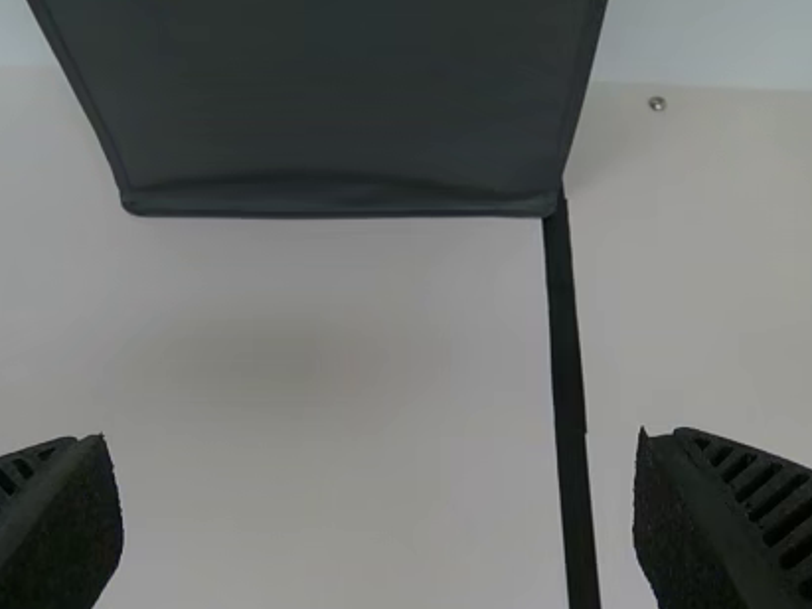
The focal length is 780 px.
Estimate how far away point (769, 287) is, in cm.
52.4
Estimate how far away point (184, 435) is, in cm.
46.0
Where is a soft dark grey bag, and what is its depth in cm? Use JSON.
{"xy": [261, 74], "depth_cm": 41.4}
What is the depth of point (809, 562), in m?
0.083
